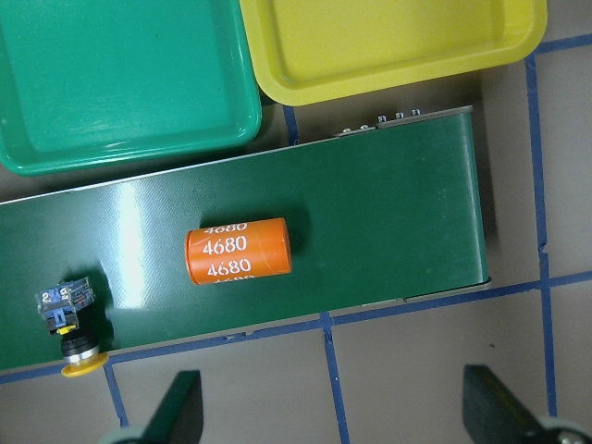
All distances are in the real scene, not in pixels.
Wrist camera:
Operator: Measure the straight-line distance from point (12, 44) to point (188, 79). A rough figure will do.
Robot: 166 mm
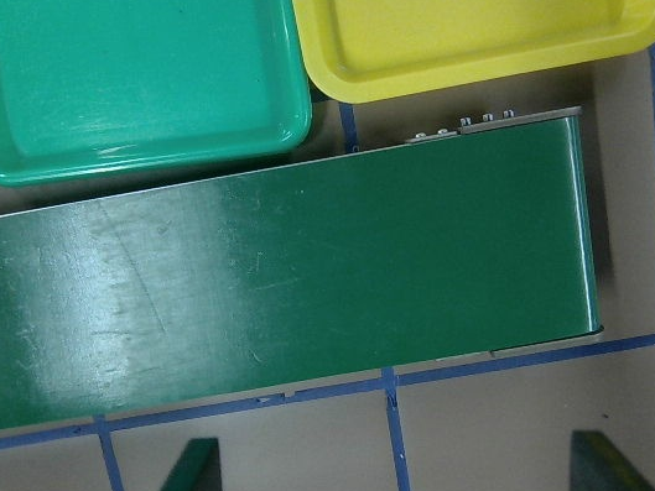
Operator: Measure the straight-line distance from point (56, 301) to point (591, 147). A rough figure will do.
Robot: 406 mm
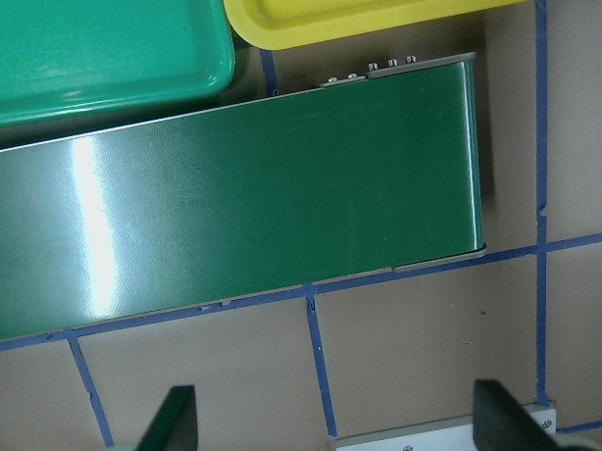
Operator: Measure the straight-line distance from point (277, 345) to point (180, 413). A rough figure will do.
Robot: 354 mm
